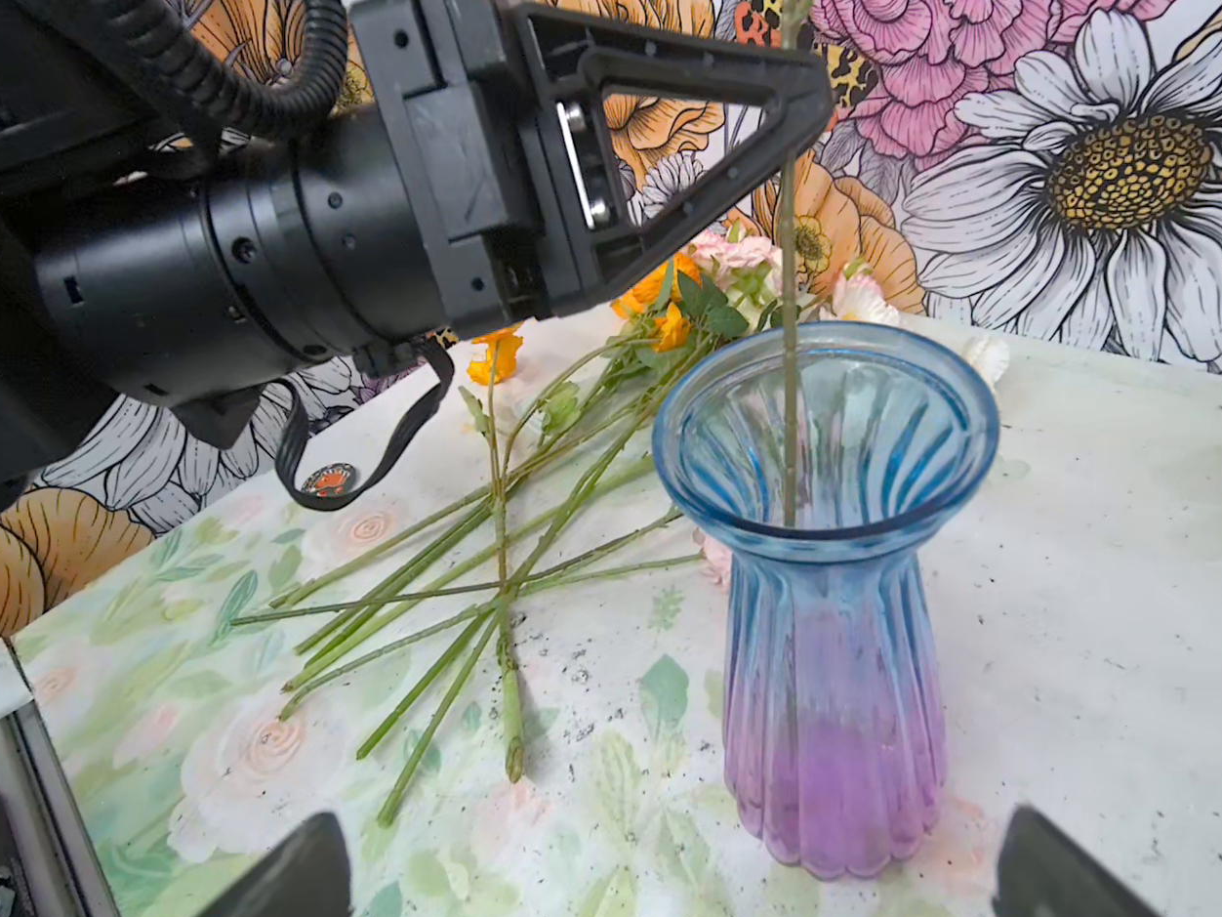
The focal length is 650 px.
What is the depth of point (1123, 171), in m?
0.495
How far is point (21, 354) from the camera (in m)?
0.164
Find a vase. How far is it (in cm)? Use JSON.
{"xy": [830, 691], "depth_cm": 22.8}
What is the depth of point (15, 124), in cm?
14.0
